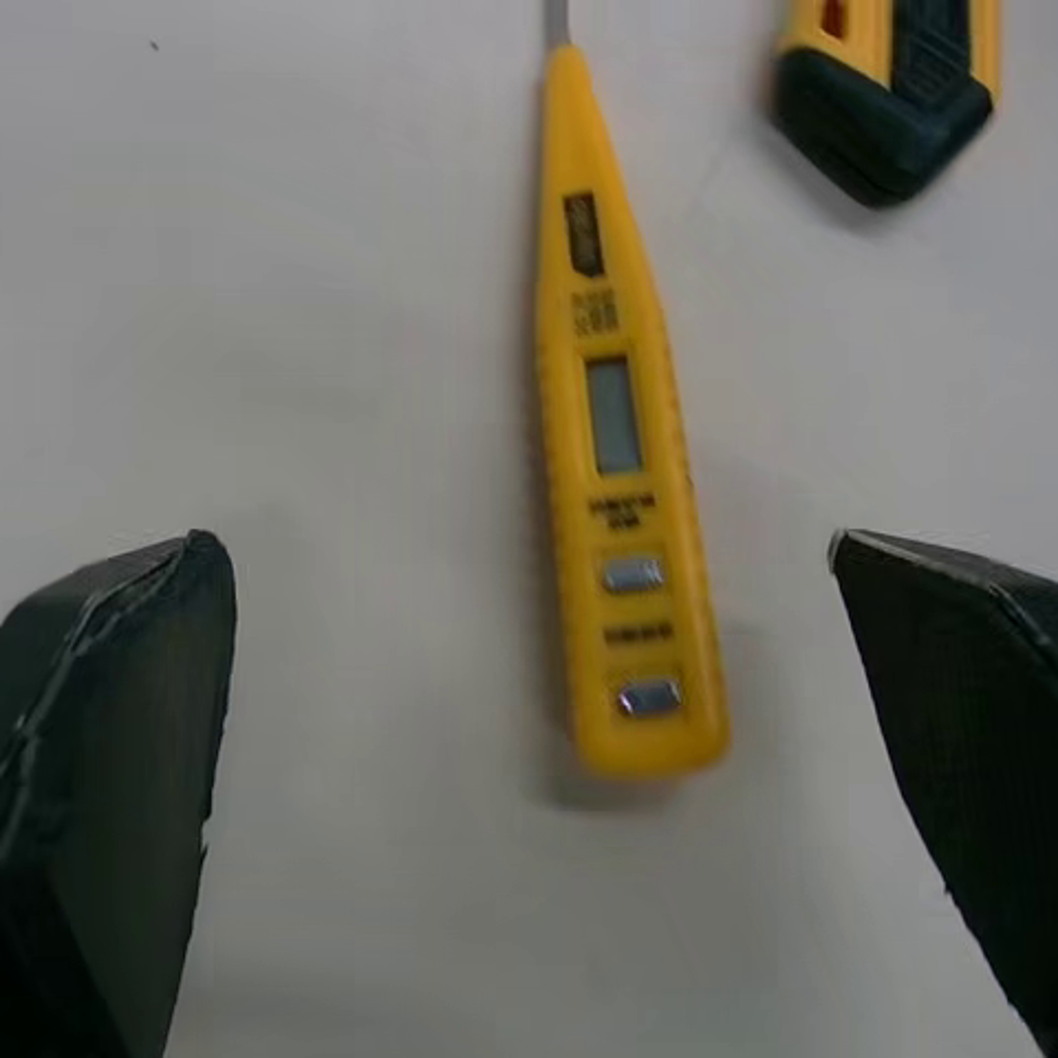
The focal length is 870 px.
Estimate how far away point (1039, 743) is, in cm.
6.5
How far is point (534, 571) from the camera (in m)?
0.13
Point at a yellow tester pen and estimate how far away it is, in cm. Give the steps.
Pixel: (635, 600)
Opposite edges: (540, 398), (673, 378)
Size in the image = √((673 − 540)² + (398 − 378)²) = 134 px
Physical size ≈ 1.9 cm
Depth = focal length × physical size / size in the image = 870 × 1.9 / 134 = 12.3 cm
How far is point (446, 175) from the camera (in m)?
0.15
